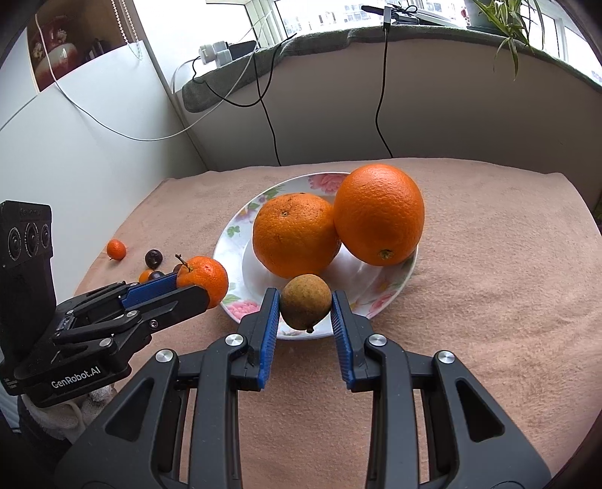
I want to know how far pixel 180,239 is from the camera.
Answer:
Looks like 30.0cm.
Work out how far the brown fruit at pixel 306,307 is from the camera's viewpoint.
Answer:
Around 10.7cm.
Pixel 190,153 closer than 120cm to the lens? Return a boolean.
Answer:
True
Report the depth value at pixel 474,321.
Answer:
That's 12.6cm.
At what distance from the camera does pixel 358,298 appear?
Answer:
It's roughly 15.3cm from the lens.
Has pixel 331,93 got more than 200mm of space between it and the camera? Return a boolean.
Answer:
True
